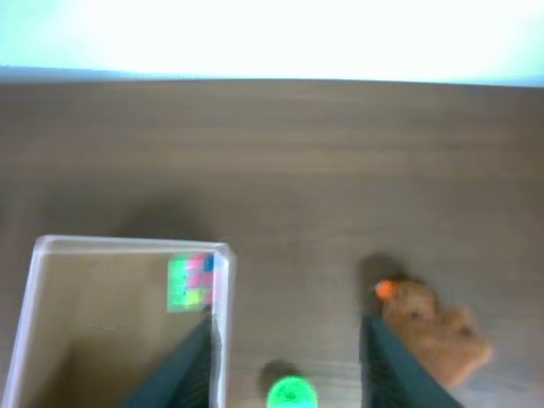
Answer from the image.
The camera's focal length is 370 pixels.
- Laying a cloth over one half of the frame, right or left, which half leaves the plush covered?
- Right
- Between saying the plush is on the photo's right and saying it is on the photo's left, which is accurate, the second or the first?
- The first
